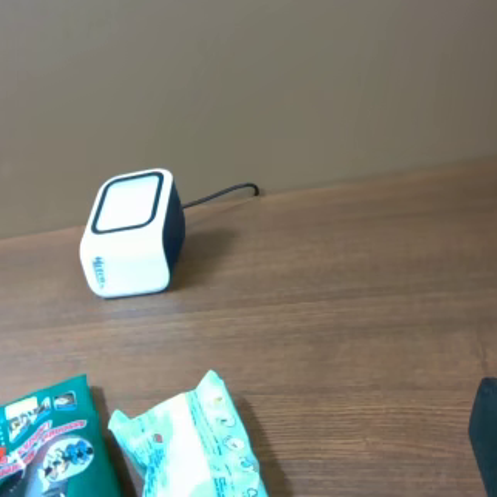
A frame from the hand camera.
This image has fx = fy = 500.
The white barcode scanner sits 41.0 centimeters from the gripper's fingertips.
